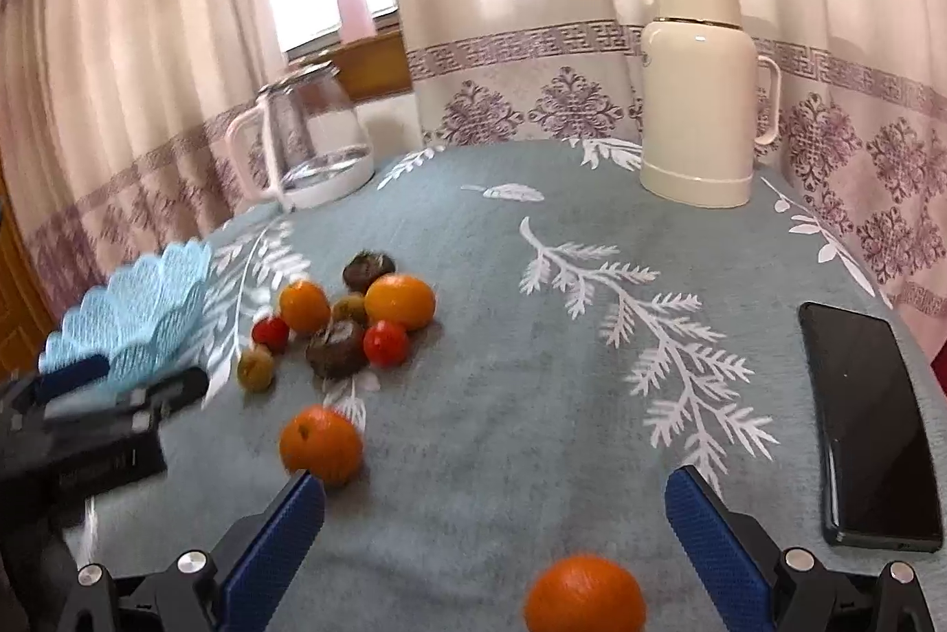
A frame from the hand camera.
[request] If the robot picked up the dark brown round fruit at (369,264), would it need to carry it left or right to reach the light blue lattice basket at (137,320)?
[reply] Left
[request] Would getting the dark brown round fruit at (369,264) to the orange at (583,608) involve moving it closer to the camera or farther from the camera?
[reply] Closer
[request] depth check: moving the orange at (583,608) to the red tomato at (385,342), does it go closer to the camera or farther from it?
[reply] Farther
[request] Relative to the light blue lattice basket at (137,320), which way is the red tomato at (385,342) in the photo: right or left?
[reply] Right
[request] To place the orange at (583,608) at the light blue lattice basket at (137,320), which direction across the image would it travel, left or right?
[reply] Left
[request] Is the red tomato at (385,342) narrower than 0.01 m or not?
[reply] No
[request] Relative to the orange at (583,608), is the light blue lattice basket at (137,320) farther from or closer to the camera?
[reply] Farther
